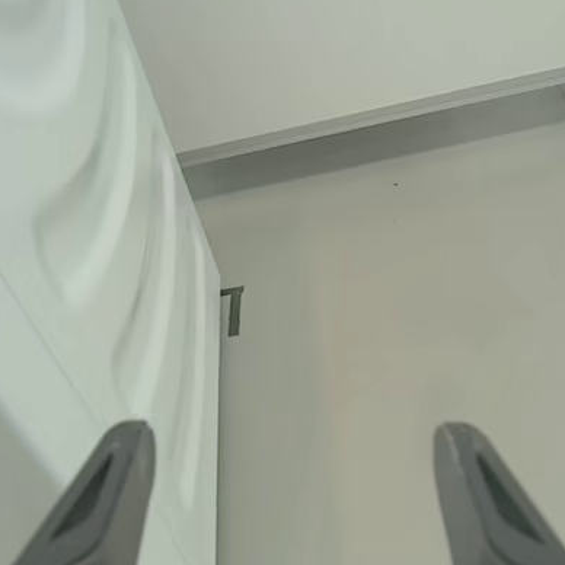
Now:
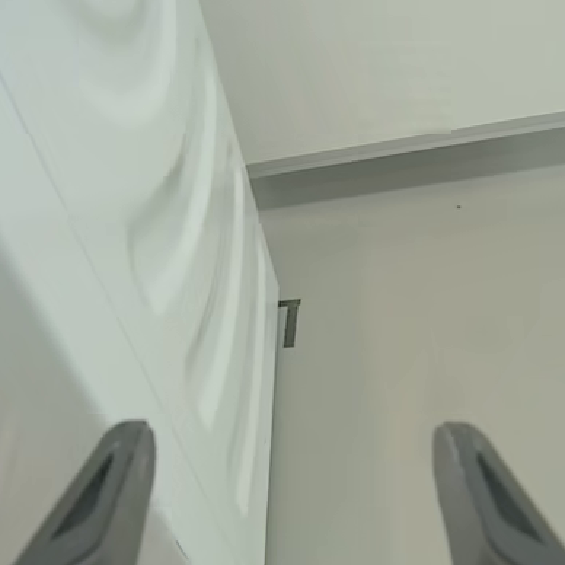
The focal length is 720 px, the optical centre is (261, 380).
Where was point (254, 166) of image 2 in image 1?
[186, 154]
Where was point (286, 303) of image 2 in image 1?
[228, 292]
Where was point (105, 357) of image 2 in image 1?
[14, 358]
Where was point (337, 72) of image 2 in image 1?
[265, 52]
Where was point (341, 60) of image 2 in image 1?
[269, 40]
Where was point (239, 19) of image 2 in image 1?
[161, 3]
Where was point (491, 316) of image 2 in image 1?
[433, 292]
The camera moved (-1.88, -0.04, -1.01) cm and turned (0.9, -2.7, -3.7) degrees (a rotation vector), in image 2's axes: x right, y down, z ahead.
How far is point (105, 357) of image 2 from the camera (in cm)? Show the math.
Same point in image 1: (14, 358)
Lens distortion: small
With the camera's turn undone = (14, 358) rotated by (-0.9, 2.7, 3.7) degrees = (53, 355)
Shift in x = 53 - 105 = -52 px
Pixels from centre = 53 - 261 = -208 px
Depth = (focal length * move right - pixels from centre * move ahead) / shift = (720 * (-1.88) - (-208) * (-1.01)) / (-52) = (-1353.6 - 210.08) / (-52) = -1563.68 / (-52) = 30.1 cm
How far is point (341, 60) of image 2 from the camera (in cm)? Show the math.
Same point in image 1: (269, 40)
Lens distortion: small
With the camera's turn undone = (269, 40) rotated by (-0.9, 2.7, 3.7) degrees = (324, 55)
Shift in x = 324 - 341 = -17 px
Pixels from centre = 324 - 261 = 63 px
Depth = (focal length * move right - pixels from centre * move ahead) / shift = (720 * (-1.88) - 63 * (-1.01)) / (-17) = (-1353.6 - (-63.63)) / (-17) = -1289.97 / (-17) = 75.9 cm
